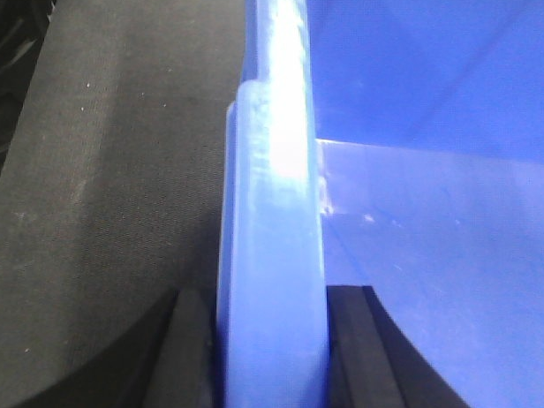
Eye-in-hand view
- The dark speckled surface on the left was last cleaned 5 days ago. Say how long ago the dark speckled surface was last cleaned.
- 5 days ago
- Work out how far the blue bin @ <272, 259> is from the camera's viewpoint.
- 9.0 centimeters, roughly.
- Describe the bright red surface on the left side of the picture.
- The surface on the left is dark grey, not red, with small pale specks.
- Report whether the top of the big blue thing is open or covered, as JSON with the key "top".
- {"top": "open"}
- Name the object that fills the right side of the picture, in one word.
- Bin
